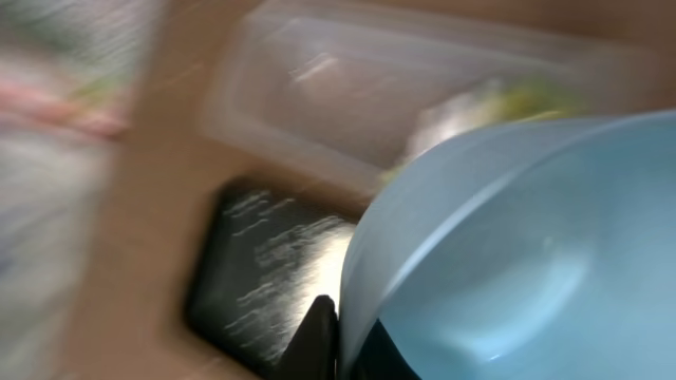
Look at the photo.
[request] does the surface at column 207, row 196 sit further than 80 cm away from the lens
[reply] No.
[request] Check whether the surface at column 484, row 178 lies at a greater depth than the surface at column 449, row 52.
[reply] No.
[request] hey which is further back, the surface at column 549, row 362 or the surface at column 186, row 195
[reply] The surface at column 186, row 195.
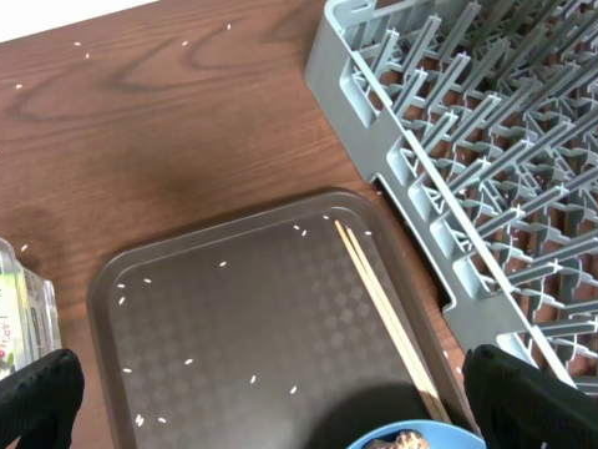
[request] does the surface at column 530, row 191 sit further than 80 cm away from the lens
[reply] No.
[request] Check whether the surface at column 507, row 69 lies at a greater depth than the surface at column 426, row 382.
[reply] Yes.
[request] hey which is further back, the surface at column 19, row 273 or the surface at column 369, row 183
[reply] The surface at column 369, row 183.
